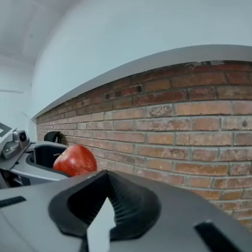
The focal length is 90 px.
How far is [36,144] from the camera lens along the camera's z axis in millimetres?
135

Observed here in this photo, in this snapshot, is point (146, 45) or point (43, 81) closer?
point (146, 45)

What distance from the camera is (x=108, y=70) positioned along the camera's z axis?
1.077 feet

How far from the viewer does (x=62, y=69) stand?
1.699 feet

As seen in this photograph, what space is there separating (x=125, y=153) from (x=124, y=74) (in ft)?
1.23

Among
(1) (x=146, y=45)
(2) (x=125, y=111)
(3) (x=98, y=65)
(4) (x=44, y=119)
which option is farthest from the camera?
(4) (x=44, y=119)

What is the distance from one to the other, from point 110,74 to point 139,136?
0.991 ft

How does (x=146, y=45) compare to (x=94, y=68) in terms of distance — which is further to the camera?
(x=94, y=68)

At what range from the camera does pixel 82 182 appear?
0.226 ft

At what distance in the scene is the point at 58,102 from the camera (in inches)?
25.78

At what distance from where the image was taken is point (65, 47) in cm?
50.7

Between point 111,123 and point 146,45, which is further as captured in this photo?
point 111,123

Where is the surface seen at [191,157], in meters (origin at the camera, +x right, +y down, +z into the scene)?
(0.261, 0.123, 0.322)

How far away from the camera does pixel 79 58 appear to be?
41.3cm

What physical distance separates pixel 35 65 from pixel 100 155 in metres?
2.84

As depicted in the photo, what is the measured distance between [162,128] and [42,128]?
72.78 inches

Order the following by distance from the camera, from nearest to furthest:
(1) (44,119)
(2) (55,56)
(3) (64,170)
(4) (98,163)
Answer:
(3) (64,170)
(4) (98,163)
(2) (55,56)
(1) (44,119)

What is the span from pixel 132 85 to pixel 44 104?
939mm

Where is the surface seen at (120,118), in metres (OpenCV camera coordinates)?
(-0.029, -0.036, 0.473)

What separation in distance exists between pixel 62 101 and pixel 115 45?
24.33 inches

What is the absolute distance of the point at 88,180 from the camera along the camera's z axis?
7.7cm

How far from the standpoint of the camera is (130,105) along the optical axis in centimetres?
44.2

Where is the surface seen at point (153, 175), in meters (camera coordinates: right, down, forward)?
(0.132, 0.226, 0.393)
